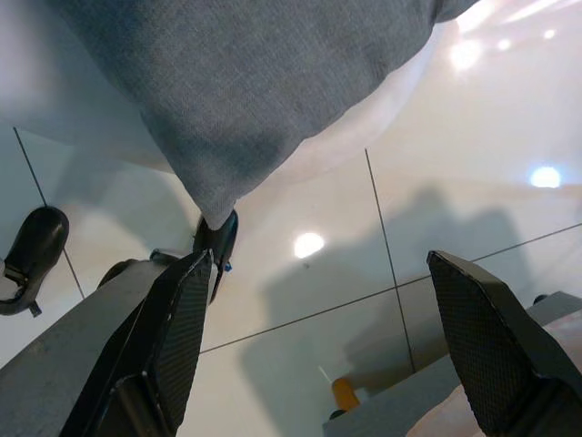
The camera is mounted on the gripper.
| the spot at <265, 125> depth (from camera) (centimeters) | 16 |
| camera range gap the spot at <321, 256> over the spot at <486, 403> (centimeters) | 60 |
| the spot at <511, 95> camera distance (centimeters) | 72 |
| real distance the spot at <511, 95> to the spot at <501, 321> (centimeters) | 79 |
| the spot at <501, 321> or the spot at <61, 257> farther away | spot at <61, 257> |
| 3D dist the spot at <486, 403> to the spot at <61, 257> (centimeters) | 70 |
